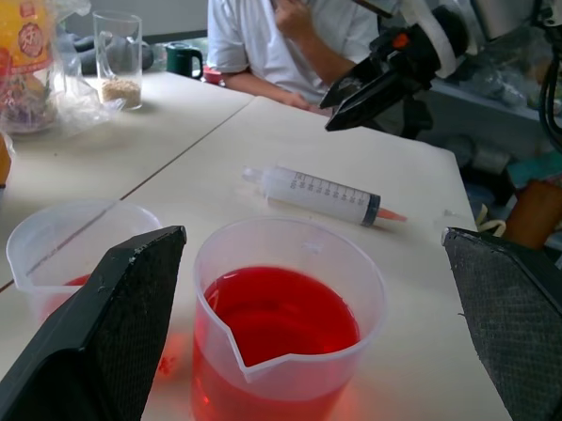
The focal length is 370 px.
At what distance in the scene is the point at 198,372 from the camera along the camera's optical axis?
0.600 feet

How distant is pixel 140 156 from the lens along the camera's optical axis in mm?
446

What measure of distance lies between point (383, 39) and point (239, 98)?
41.5cm

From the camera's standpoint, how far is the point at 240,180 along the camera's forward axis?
1.453ft

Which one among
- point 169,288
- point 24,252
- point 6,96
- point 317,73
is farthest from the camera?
point 317,73

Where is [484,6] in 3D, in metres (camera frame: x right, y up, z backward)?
(0.167, 0.169, -0.306)

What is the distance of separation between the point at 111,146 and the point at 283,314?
0.337 metres

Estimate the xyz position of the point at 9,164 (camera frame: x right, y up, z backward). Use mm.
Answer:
(-223, 38, -302)

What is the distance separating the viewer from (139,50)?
1.785ft

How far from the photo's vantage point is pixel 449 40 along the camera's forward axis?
314mm

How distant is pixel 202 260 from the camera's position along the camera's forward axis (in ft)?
0.591

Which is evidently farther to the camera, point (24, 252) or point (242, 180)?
point (242, 180)

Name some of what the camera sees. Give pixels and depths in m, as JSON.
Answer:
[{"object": "person", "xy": [279, 32], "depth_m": 0.955}]

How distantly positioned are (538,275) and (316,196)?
0.334 meters

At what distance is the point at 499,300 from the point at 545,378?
0.053ft

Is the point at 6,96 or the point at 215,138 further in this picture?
the point at 215,138

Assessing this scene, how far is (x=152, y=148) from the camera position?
467 millimetres

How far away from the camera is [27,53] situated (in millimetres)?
388
